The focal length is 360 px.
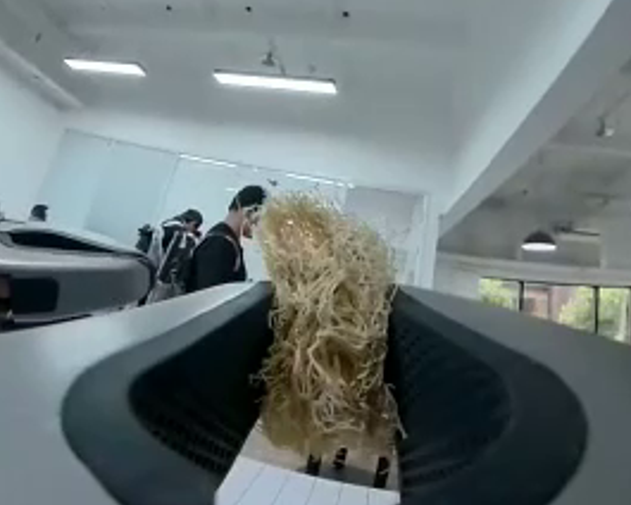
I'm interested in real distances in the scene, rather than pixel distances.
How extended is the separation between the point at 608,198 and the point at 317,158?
4853 mm

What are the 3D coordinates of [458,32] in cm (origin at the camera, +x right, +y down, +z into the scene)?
(140.6, -202.4, 284.0)

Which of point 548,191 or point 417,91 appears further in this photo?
point 548,191

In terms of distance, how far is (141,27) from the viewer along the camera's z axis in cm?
353.3

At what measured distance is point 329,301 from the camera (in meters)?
0.095

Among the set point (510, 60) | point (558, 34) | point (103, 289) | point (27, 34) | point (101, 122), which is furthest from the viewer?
point (101, 122)

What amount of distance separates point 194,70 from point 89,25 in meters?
1.597

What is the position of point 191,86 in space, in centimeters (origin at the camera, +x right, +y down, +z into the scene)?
(-171.4, -212.0, 435.0)

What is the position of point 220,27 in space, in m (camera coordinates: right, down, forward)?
(-1.118, -2.423, 3.399)

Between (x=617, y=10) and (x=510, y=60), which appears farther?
(x=510, y=60)

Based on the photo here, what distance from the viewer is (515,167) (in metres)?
2.110

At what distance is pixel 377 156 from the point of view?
3949 mm

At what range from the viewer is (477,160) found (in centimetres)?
250.6

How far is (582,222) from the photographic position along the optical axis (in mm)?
4978

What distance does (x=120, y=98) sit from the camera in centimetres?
451.5

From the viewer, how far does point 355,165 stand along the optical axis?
3.977 meters

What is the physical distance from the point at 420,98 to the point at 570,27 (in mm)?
3102

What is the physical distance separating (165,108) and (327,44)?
7.951 ft

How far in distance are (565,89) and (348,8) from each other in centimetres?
247.4

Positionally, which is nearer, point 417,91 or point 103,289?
point 103,289

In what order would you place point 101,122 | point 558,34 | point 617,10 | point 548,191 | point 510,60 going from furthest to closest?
point 548,191, point 101,122, point 510,60, point 558,34, point 617,10

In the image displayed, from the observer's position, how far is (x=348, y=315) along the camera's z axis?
0.312ft

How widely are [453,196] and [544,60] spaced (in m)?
2.085
